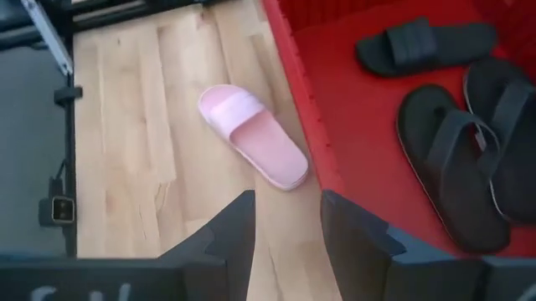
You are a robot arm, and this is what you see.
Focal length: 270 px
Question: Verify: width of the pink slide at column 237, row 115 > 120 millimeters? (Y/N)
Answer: N

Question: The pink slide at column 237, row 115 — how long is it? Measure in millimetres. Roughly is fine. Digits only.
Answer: 248

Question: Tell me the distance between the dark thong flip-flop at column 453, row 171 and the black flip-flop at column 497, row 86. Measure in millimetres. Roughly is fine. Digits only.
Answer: 173

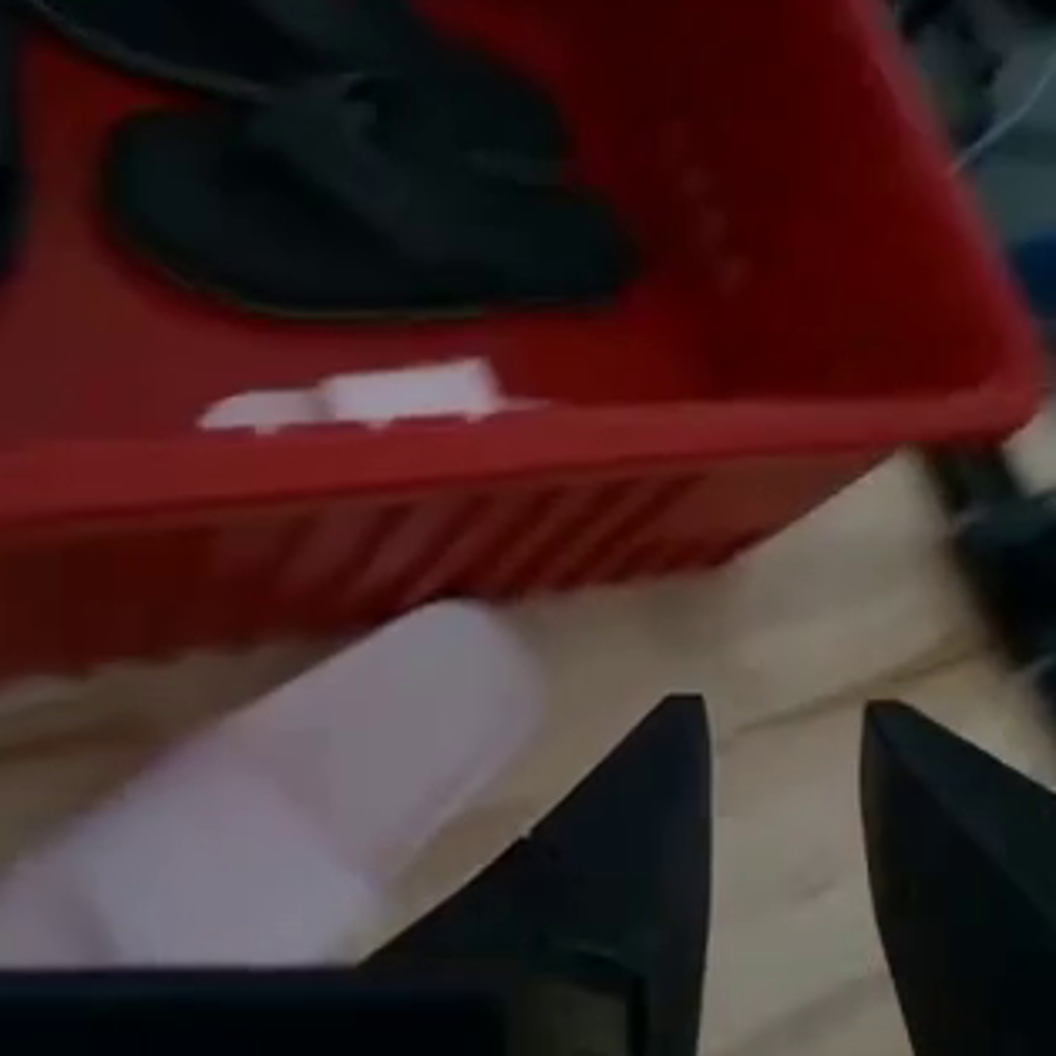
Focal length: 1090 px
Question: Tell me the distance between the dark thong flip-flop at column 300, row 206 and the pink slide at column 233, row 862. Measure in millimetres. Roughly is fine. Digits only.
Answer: 327

